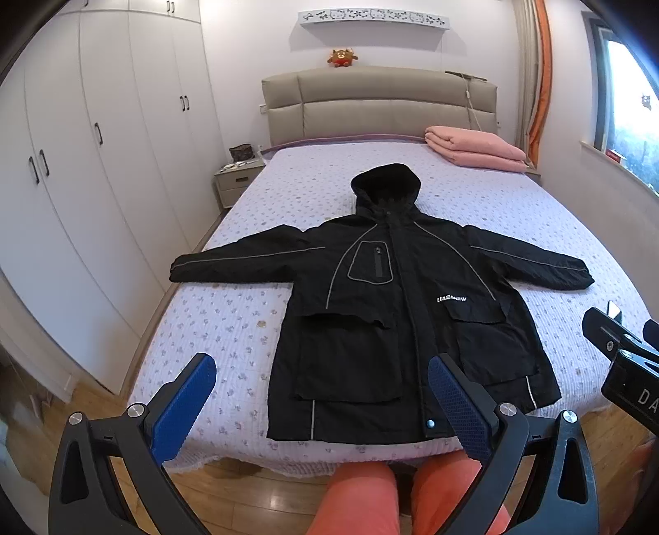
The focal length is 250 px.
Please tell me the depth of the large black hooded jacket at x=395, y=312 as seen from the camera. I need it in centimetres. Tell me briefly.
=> That's 47.8 cm.
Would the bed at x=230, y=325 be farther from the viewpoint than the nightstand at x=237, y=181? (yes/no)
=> no
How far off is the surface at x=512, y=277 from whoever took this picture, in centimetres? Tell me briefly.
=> 51.4 cm, roughly.
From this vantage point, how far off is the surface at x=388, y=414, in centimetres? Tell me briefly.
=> The surface at x=388, y=414 sits about 34.1 cm away.
